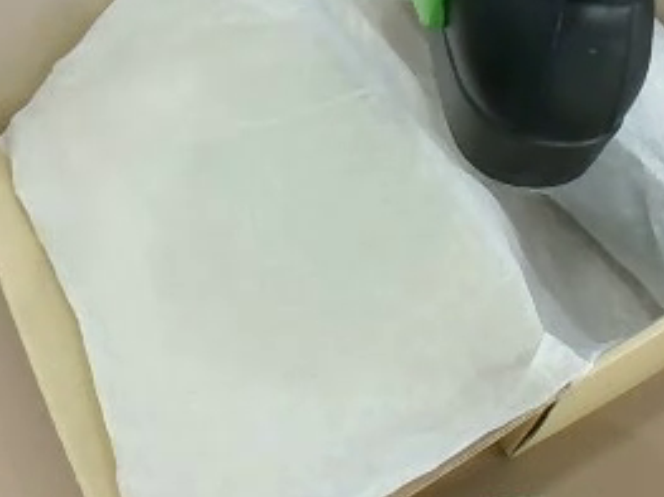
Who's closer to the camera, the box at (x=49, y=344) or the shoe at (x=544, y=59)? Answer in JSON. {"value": "shoe"}
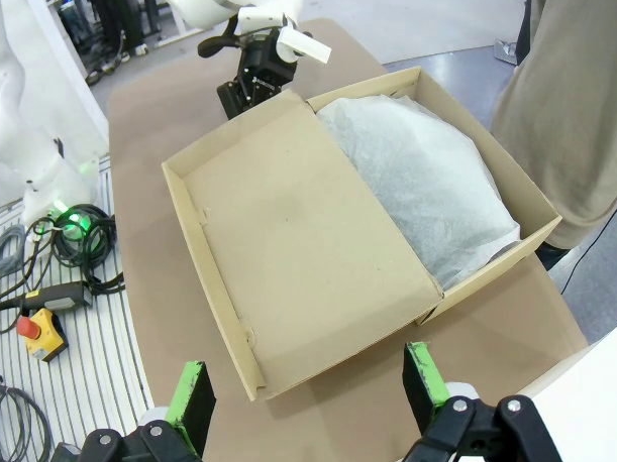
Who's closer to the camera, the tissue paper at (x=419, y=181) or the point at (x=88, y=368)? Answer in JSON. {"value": "tissue paper at (x=419, y=181)"}
